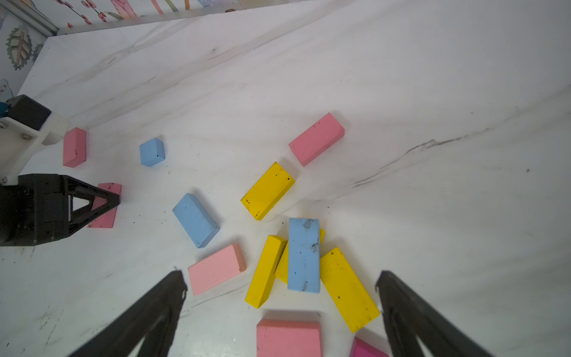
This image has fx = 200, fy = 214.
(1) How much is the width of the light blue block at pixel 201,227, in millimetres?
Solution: ~32mm
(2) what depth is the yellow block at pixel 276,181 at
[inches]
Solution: ~9.0in
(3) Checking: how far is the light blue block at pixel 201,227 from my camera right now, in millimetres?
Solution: ~238mm
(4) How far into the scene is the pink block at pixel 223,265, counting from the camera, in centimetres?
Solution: ~21.9cm
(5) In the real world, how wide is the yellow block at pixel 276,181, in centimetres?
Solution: ~3.2cm
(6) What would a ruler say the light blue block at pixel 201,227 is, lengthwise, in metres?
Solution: ~0.063m
